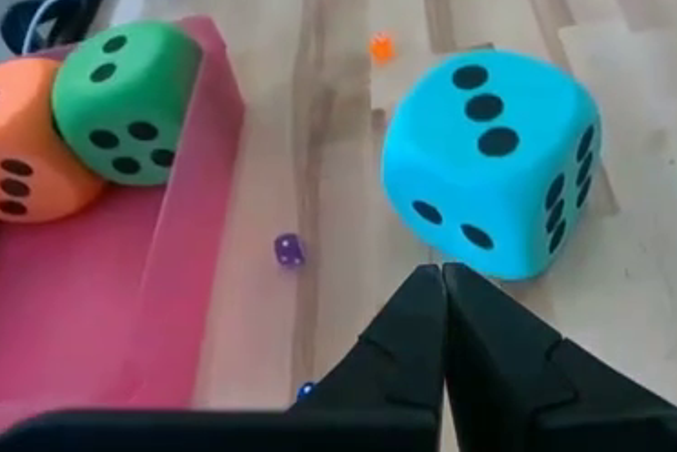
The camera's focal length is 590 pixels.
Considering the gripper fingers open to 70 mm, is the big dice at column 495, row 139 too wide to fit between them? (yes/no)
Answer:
yes
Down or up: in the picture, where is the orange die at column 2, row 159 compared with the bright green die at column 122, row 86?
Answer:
down
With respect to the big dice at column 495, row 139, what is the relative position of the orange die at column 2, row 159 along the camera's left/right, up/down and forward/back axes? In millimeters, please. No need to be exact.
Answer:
left 273 mm, down 4 mm, forward 99 mm
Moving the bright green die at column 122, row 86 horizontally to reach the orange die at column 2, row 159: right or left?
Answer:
left
